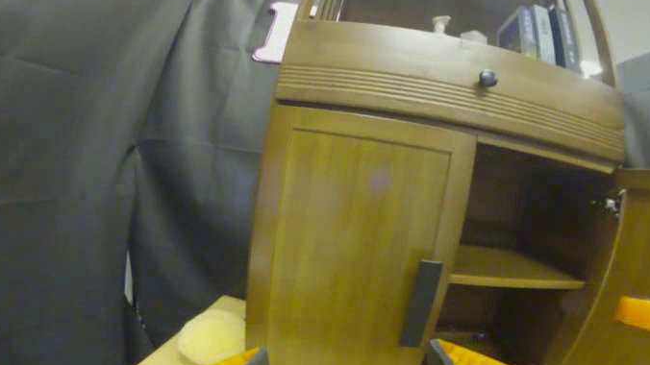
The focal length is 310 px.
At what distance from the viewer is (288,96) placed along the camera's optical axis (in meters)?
0.429

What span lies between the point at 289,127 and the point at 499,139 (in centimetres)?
30.8

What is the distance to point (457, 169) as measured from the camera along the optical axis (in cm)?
40.2

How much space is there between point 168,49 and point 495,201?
1.275m

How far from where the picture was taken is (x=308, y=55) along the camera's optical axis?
0.432m

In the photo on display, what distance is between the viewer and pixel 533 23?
53.7 cm

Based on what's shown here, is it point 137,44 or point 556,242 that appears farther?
point 137,44

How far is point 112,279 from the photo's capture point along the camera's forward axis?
32.35 inches

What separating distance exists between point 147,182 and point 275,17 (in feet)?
2.866

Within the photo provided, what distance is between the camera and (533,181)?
0.664m

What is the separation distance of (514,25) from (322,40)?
1.868 ft

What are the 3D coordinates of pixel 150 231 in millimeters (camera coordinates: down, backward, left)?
(190, -973, 634)

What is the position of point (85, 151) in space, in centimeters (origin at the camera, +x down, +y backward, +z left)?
(-11.8, -72.3, 73.4)

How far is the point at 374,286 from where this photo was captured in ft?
1.350

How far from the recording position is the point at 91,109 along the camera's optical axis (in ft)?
2.377

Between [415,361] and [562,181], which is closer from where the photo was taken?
[415,361]

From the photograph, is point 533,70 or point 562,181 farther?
point 562,181
